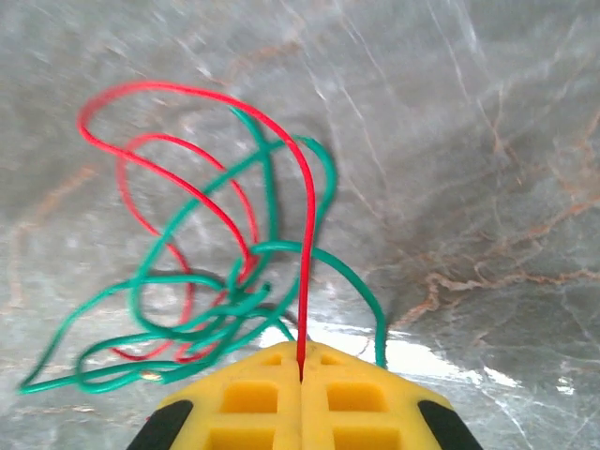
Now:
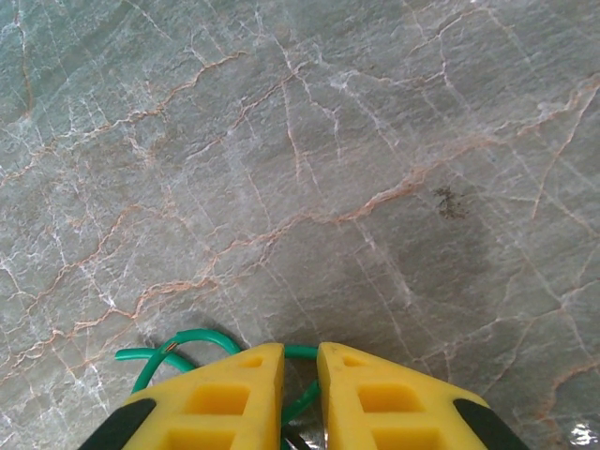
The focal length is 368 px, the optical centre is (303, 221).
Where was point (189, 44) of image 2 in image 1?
out of view
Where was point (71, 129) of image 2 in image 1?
out of view
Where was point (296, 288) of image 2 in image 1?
[371, 43]
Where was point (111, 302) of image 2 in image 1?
[206, 71]
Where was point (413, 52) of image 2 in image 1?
out of view
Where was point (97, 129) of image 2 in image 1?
out of view
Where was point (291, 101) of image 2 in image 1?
out of view
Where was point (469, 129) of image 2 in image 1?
out of view
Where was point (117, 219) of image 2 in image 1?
out of view
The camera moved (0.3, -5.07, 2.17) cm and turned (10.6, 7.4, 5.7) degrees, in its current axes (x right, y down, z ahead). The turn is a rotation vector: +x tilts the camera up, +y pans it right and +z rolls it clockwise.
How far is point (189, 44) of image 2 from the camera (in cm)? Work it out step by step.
In image 1: out of view, so can't triangulate
Estimated depth ≈ 10.7 cm
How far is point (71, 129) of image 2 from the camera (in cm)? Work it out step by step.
In image 1: out of view, so can't triangulate
Estimated depth ≈ 12.0 cm
